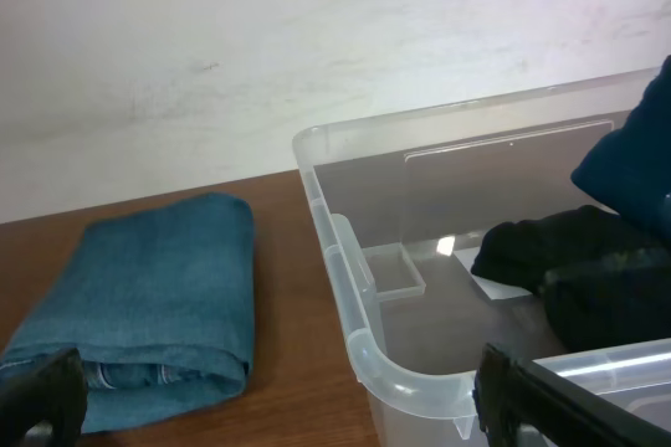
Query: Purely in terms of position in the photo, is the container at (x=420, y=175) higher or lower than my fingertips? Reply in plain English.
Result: The container at (x=420, y=175) is higher in the photo.
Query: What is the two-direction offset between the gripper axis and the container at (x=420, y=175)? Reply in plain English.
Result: To center the container at (x=420, y=175) on the tool axis, the gripper moves 126mm to the right and 51mm down.
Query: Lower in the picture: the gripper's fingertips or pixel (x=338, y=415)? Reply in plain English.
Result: Pixel (x=338, y=415) is lower in the picture.
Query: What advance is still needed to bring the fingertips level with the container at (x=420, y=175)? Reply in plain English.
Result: Something like 285mm.
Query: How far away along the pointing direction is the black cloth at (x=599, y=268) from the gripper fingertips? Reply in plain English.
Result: Roughly 167mm ahead of the tips.
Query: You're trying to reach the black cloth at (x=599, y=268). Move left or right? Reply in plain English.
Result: Right, as far as I can tell.
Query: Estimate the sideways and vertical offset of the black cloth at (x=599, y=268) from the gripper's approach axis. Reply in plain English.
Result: The gripper should go 221mm to the right and 78mm down.
